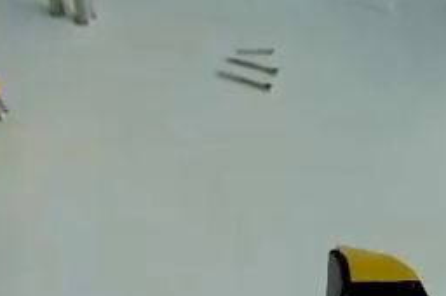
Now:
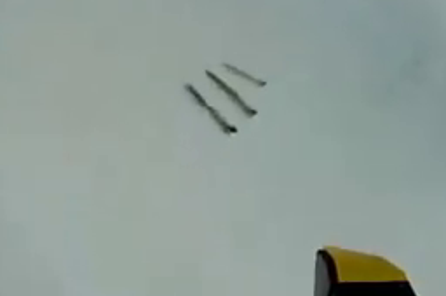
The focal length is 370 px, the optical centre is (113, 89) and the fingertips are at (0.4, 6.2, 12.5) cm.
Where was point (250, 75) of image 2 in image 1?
[260, 50]
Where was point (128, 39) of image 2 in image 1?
[156, 61]
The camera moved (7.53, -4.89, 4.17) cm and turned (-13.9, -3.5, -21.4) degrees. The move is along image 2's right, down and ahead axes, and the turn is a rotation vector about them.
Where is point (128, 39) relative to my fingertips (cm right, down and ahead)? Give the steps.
In image 1: (156, 61)
Lens distortion: small
Without the rotation = (156, 61) rotated by (13.9, 3.5, 21.4) degrees = (206, -8)
Disparity in x = 206 − 128 = 78 px
Pixels from centre = 206 − 113 = 93 px
Depth = (focal length × move right − pixels from centre × move ahead) / disparity = (370 × 7.53 − 93 × 4.17) / 78 = (2786.1 − 387.81) / 78 = 2398.29 / 78 = 30.7 cm
Right of the camera = (x − centre x) × depth / focal length = (128 − 113) × 30.7 / 370 = 1.2 cm
Down from the camera = (y − centre y) × depth / focal length = (39 − 89) × 30.7 / 370 = -4.1 cm
Offset = (right, down, depth) − fingertips = (1.2, -4.1, 30.7) − (0.4, 6.2, 12.5) = (0.8, -10.3, 18.2) cm
Between the fingers? no
